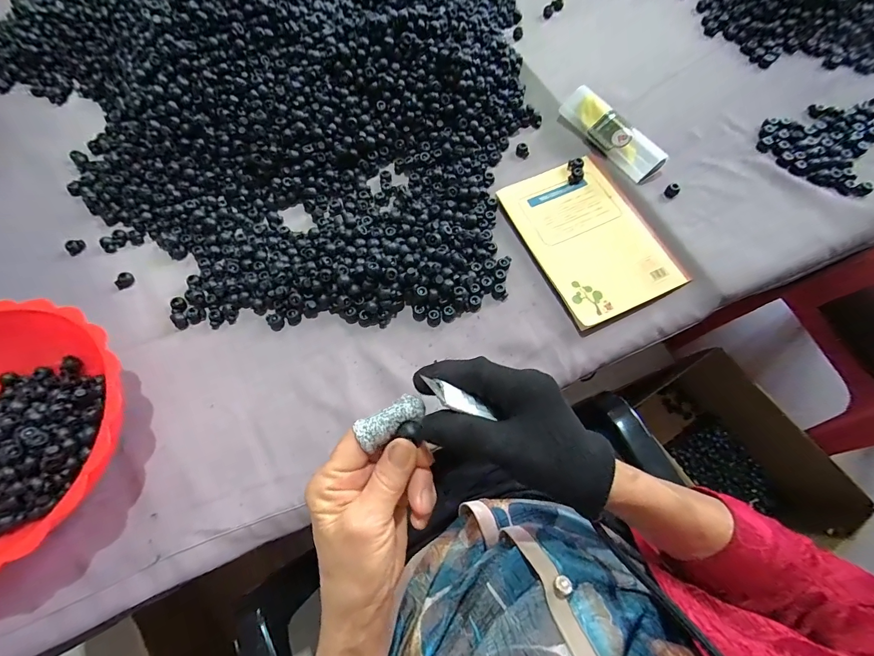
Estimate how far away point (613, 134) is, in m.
0.479
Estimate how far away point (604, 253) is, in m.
0.455
